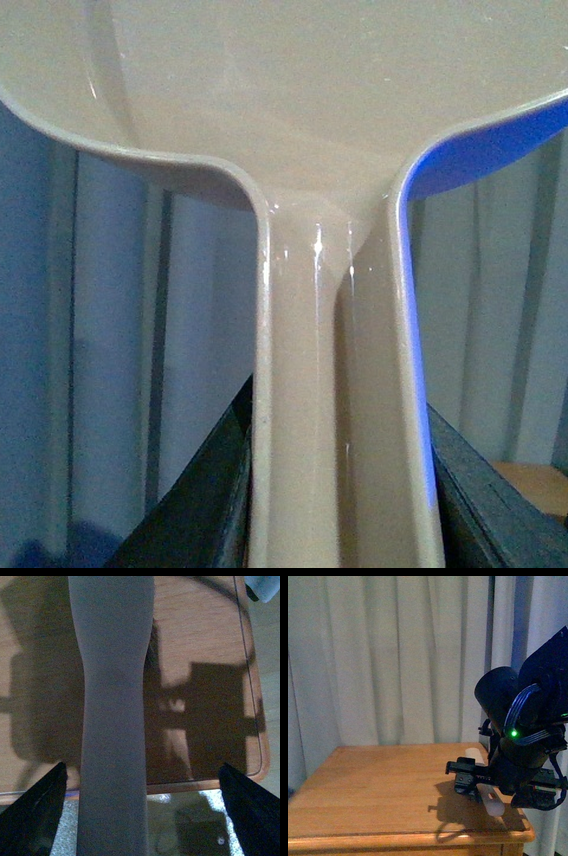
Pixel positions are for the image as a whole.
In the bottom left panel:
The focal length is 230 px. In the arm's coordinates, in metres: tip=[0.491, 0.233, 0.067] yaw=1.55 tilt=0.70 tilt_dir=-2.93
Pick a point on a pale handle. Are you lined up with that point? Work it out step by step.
Pale handle: pixel (111, 693)
Where the gripper would land if lowered straight down: (140, 771)
Gap right in the image ≈ -0.011 m
Gap up in the image ≈ 0.032 m
Image right, in the arm's axes = (cos(yaw), sin(yaw)) = (cos(1.55), sin(1.55)) = (0.021, 1.000)
Image up, in the arm's axes = (-sin(yaw), cos(yaw)) = (-1.000, 0.021)
Move = gap right * image right + gap up * image up = -0.011 * (0.021, 1.000) + 0.032 * (-1.000, 0.021) = (-0.032, -0.010) m
New position = tip + move = (0.491, 0.233) + (-0.032, -0.010) = (0.459, 0.223) m
Distance to move = sqrt((-0.032)^2 + (-0.010)^2) = 0.034 m
Lined up (within 0.02 m)? 0.034 >= 0.02, so no
